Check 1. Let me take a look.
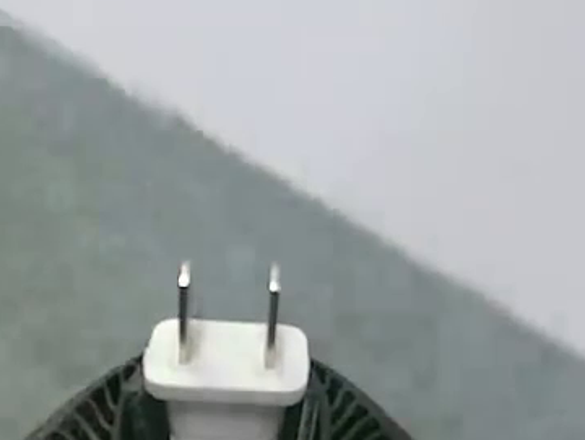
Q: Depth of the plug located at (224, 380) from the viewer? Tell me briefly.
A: 11.0cm from the camera.
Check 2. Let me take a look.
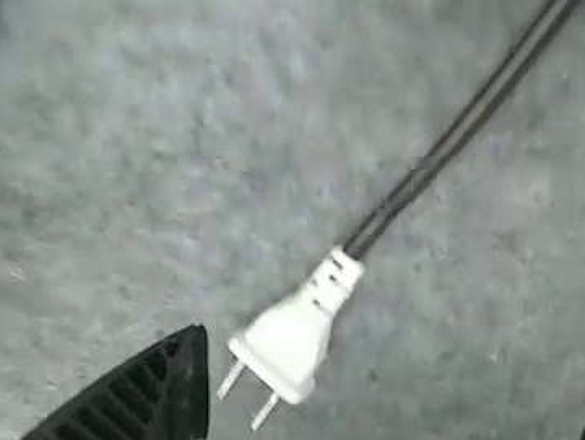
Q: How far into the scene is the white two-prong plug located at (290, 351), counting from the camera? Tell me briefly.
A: That's 18.1cm.
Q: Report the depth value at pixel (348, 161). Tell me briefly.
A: It's roughly 18.0cm from the lens.
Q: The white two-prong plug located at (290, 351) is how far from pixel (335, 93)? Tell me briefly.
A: My estimate is 6.4cm.
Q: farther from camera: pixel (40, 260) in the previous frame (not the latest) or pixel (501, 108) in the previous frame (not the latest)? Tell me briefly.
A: Pixel (501, 108) in the previous frame (not the latest) is the farther one.
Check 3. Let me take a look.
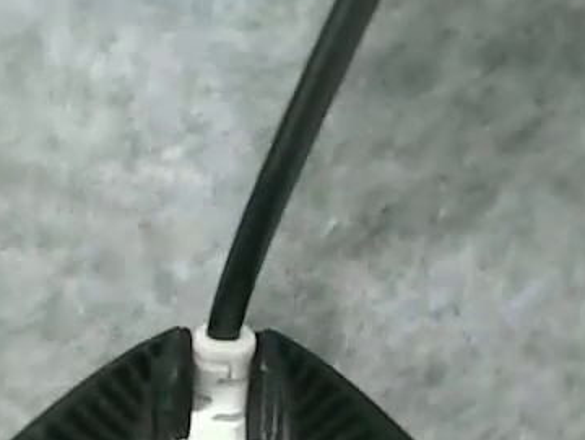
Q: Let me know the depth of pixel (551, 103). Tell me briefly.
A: It's roughly 12.9cm from the lens.
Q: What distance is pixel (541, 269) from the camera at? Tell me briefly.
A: Close to 14.4cm.
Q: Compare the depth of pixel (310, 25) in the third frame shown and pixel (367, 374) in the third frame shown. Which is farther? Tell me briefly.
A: Pixel (367, 374) in the third frame shown is the farther one.
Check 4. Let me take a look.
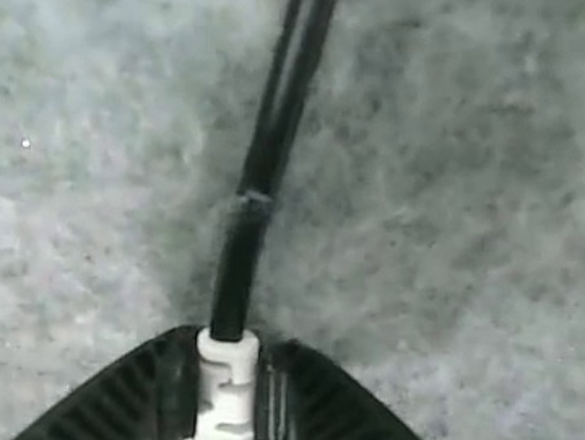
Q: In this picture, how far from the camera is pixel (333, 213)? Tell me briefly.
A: Somewhere near 10.8cm.
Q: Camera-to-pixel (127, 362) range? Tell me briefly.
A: 11.1cm.
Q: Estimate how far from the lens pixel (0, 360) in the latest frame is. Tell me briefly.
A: Somewhere near 12.1cm.
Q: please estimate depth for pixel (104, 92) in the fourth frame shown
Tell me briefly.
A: It's 9.8cm away.
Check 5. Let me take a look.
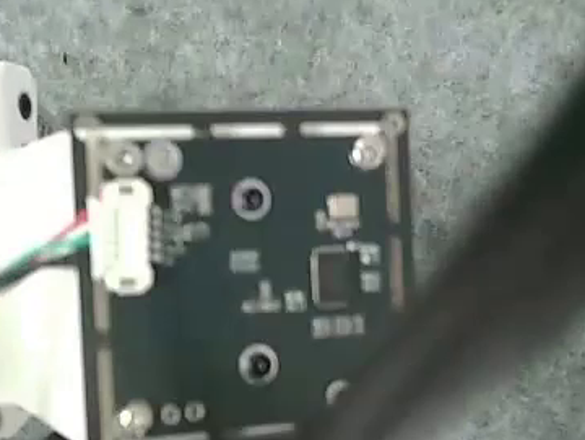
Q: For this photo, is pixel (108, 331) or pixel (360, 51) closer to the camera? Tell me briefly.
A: pixel (108, 331)
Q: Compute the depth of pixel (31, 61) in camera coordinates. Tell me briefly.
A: Roughly 22.5cm.
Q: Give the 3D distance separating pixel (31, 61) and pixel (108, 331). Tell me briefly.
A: The distance is about 15.6cm.
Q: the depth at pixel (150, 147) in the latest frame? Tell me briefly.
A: It's roughly 9.5cm from the lens.
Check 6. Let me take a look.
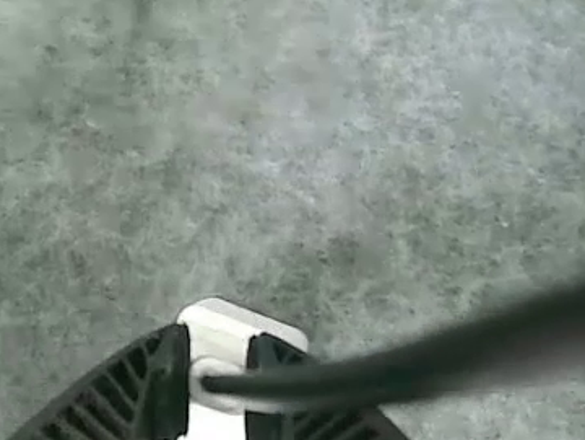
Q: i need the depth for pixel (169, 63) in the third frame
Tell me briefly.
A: The depth is 12.5cm.
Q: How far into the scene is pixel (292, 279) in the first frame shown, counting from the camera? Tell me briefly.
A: Close to 38.5cm.
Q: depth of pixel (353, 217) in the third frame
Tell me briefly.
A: Roughly 13.9cm.
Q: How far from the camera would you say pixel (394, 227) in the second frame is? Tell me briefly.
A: 18.7cm.
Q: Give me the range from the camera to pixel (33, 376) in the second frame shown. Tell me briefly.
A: Estimated at 20.4cm.
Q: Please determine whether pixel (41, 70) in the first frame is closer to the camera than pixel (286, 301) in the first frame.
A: No.
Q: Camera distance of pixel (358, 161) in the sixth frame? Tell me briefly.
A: It's 18.5cm away.
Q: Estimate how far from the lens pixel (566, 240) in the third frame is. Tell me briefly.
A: Depth: 14.1cm.
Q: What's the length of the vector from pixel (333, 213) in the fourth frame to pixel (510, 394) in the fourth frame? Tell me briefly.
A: About 4.7cm apart.
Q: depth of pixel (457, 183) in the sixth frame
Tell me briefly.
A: Approximately 18.2cm.
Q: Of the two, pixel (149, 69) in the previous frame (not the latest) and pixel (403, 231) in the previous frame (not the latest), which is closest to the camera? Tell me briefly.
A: Pixel (403, 231) in the previous frame (not the latest) is closer.
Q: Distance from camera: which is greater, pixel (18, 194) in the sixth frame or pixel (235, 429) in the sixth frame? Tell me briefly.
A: That would be pixel (18, 194) in the sixth frame.
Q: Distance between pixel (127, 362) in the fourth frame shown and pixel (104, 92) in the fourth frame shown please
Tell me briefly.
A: 4.1cm
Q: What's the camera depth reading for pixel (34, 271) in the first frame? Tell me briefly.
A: Estimated at 29.9cm.
